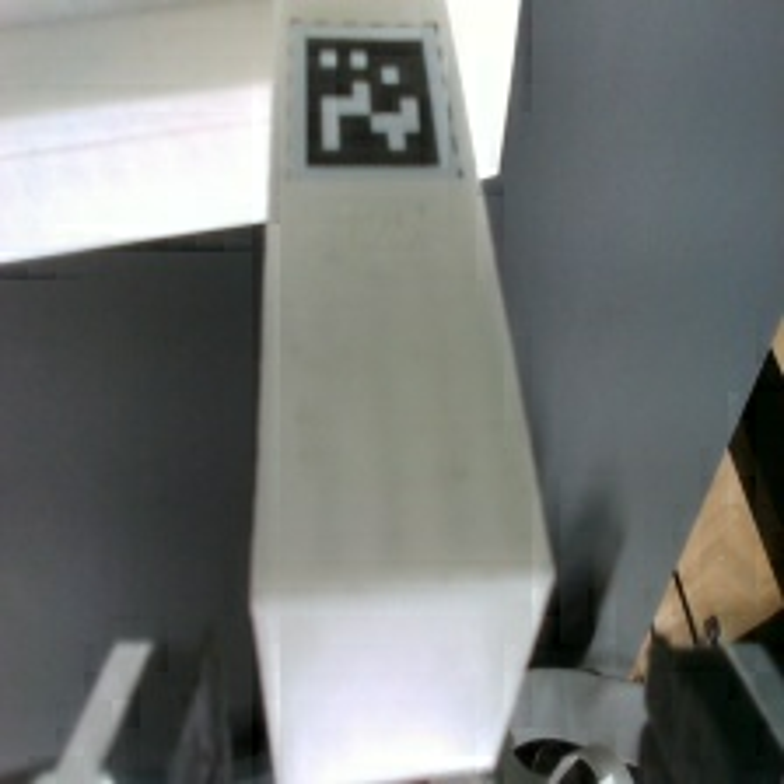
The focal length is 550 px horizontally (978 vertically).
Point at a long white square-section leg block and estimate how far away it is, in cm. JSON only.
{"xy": [404, 568], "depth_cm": 5.8}
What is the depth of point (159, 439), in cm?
25.1
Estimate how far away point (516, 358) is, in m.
0.265
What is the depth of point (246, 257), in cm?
21.2
